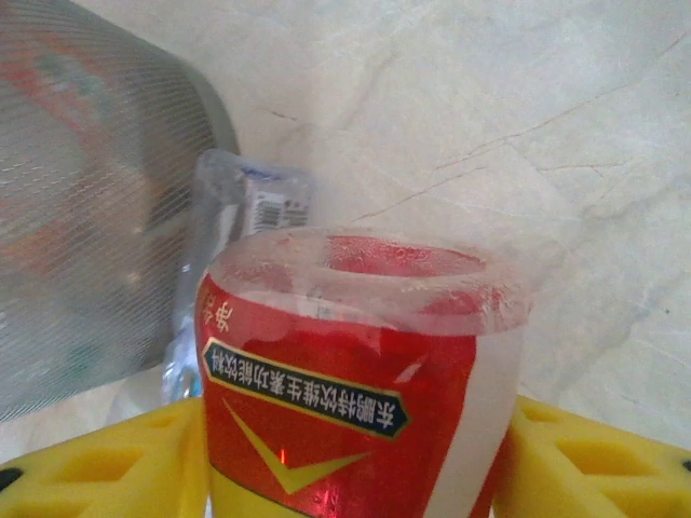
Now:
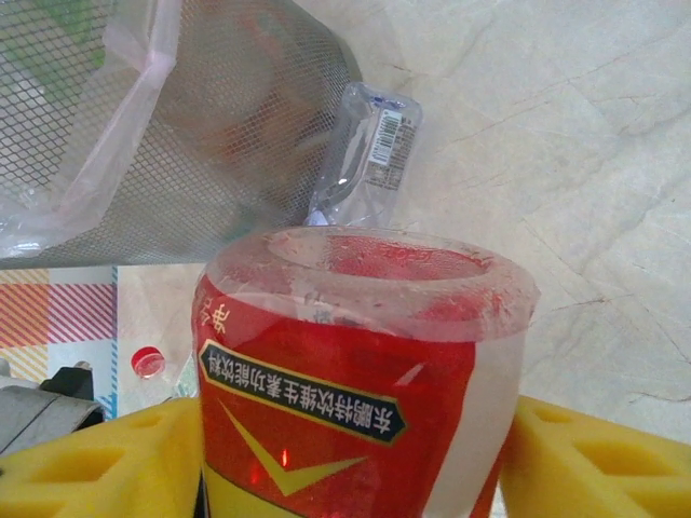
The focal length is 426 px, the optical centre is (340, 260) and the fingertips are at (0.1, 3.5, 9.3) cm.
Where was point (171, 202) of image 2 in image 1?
out of view
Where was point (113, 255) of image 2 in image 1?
out of view
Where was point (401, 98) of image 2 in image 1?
[282, 168]
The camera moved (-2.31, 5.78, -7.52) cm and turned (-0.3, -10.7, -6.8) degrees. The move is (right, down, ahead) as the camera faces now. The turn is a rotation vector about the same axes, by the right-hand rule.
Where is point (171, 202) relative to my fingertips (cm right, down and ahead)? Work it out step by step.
In image 1: out of view, so can't triangulate
Estimated depth ≈ 23.5 cm
Right of the camera = (x − centre x) × depth ÷ focal length = (171 − 340) × 23.5 ÷ 426 = -9.3 cm
Down from the camera = (y − centre y) × depth ÷ focal length = (202 − 260) × 23.5 ÷ 426 = -3.2 cm
Offset = (right, down, depth) − fingertips = (-9.3, -3.2, 23.5) − (0.1, 3.5, 9.3) = (-9.4, -6.7, 14.2) cm
Would the fingertips close on that exact spot? no
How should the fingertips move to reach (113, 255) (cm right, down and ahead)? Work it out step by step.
In image 1: out of view, so can't triangulate
Estimated depth ≈ 25.9 cm
Right of the camera = (x − centre x) × depth ÷ focal length = (113 − 340) × 25.9 ÷ 426 = -13.8 cm
Down from the camera = (y − centre y) × depth ÷ focal length = (255 − 260) × 25.9 ÷ 426 = -0.3 cm
Offset = (right, down, depth) − fingertips = (-13.8, -0.3, 25.9) − (0.1, 3.5, 9.3) = (-13.9, -3.8, 16.6) cm
Would the fingertips close on that exact spot? no
